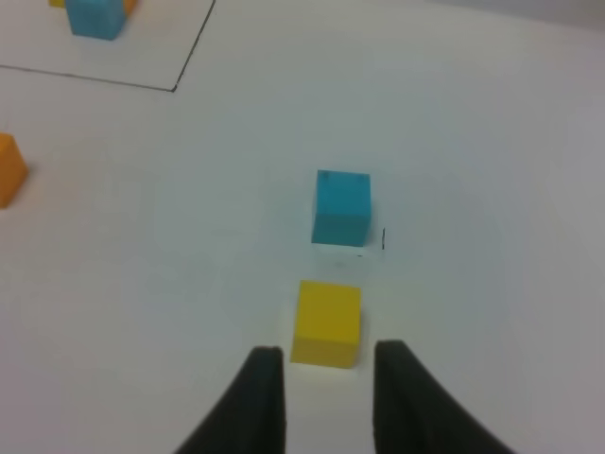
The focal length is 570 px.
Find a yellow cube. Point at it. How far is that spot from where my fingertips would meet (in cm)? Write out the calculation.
Where the fingertips would meet: at (322, 376), depth ≈ 12.0 cm
Yellow cube: at (328, 317), depth ≈ 35.8 cm
Ahead = object depth - fingertip depth = 35.8 - 12.0 = 23.8 cm
Right of the fingertips ≈ 1.3 cm
Down from the fingertips ≈ 2.4 cm
Straight-line distance = √(ahead² + right² + down²) = √(23.8² + 1.3² + 2.4²) = 24.0 cm
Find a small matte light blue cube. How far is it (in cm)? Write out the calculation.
Position in the image: (343, 202)
Edge pixels: (340, 244), (346, 172)
Span in the image = √((346 - 340)² + (244 - 172)²) = 72 px
True span ≈ 5.4 cm
Depth = focal length × true span / span in the image = 570 × 5.4 / 72 = 42.8 cm
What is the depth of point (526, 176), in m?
0.492
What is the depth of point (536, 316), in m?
0.406
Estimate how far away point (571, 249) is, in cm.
44.4
